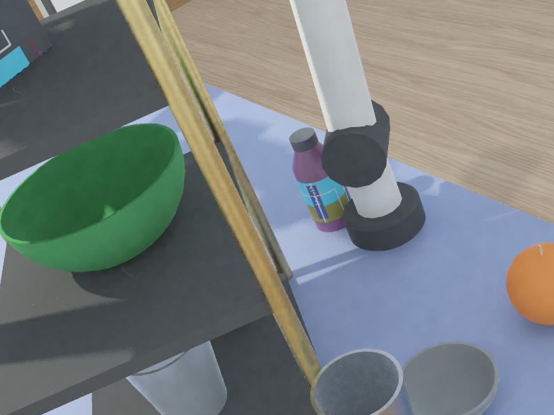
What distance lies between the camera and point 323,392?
2.014 ft

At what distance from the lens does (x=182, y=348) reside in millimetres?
590

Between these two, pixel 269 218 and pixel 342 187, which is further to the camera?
pixel 269 218

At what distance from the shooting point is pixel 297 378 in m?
0.767

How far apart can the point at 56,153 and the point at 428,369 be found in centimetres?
38.4

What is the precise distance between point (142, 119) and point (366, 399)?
902mm

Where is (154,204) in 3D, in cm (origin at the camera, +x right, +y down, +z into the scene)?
(-9.6, -0.2, 64.4)

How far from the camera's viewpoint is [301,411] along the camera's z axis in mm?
731

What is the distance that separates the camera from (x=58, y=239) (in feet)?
2.053

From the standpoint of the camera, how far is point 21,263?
76.1 cm

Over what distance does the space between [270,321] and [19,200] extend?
280mm

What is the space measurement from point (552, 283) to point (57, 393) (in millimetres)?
402

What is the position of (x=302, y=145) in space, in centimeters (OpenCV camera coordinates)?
(2.8, -6.8, 90.3)

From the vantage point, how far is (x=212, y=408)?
0.758 metres

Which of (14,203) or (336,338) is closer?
(14,203)

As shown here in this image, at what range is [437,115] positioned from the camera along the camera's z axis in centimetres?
250.1

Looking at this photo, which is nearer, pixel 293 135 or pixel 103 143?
pixel 103 143
